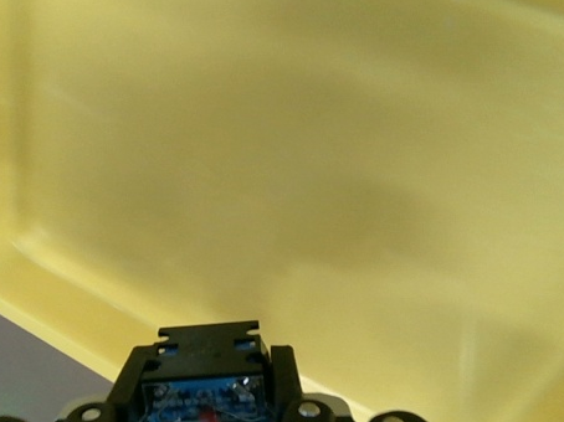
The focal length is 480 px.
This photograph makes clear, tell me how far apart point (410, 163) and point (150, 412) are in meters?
0.125

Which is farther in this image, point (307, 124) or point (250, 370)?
point (307, 124)

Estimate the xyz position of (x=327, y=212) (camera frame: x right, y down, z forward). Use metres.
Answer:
(0.019, 0.001, 0.208)

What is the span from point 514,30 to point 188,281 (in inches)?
7.22

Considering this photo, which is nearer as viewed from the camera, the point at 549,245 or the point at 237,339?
the point at 237,339

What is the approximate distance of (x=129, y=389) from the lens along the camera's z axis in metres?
0.129

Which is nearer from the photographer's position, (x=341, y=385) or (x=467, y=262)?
(x=467, y=262)

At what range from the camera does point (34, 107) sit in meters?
0.237

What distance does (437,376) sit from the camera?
22.7 centimetres

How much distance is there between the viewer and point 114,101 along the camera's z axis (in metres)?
0.218

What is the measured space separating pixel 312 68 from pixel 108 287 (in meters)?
0.178

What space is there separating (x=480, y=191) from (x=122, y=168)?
0.162 meters

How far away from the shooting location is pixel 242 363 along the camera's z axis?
137 mm

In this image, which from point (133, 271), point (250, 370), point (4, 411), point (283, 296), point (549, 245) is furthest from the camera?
point (4, 411)

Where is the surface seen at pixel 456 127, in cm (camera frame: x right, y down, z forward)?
(6.2, -3.0, 17.6)

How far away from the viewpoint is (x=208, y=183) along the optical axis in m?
0.221

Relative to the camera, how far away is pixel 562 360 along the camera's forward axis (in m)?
0.201

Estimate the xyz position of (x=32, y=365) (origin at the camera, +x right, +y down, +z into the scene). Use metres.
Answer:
(-0.185, 0.115, 0.345)

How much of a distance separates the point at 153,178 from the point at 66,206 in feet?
0.219

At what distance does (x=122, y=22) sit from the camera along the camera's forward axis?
19.9 cm

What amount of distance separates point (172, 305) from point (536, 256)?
178 millimetres

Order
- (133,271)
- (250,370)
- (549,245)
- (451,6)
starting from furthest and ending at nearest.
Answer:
(133,271), (549,245), (451,6), (250,370)

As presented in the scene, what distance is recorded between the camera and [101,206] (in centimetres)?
25.1
